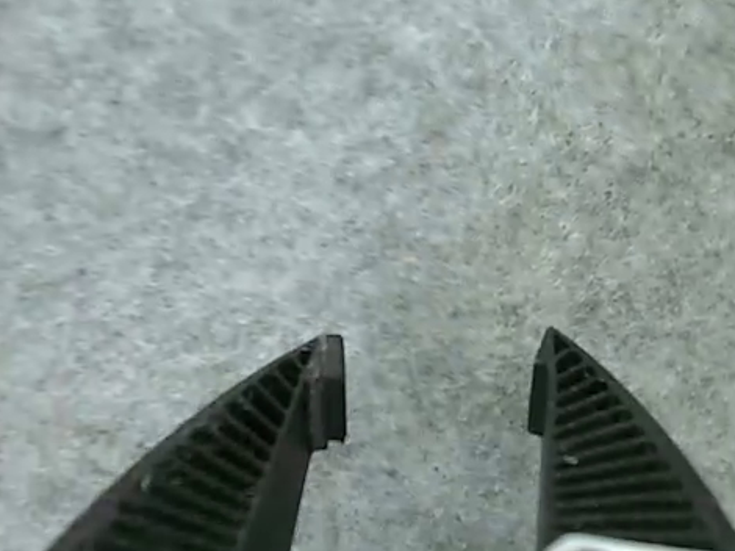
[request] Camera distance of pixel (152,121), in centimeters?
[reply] 13.4
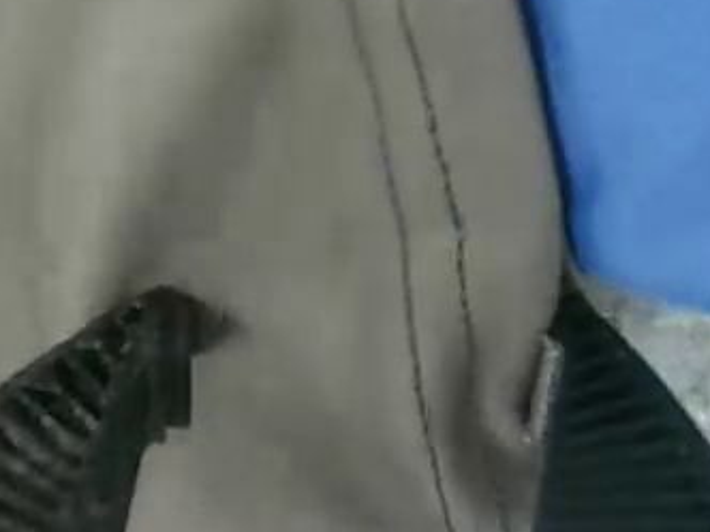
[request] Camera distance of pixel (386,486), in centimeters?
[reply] 14.3
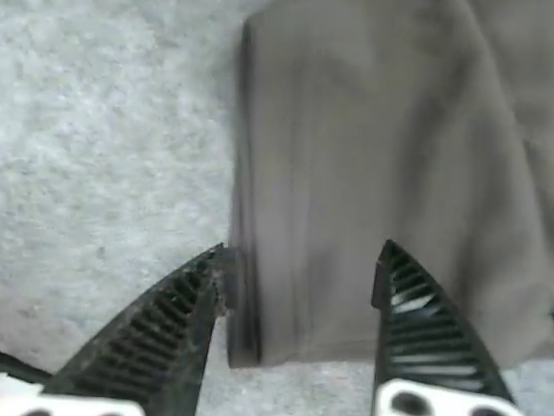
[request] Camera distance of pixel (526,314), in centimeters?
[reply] 15.7
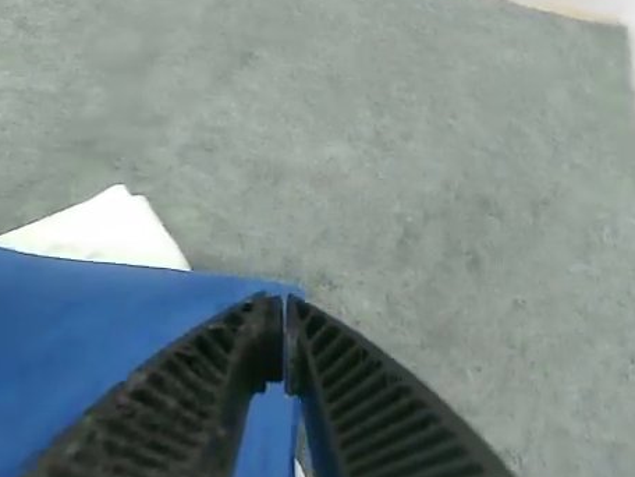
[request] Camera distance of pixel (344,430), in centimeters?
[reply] 9.5
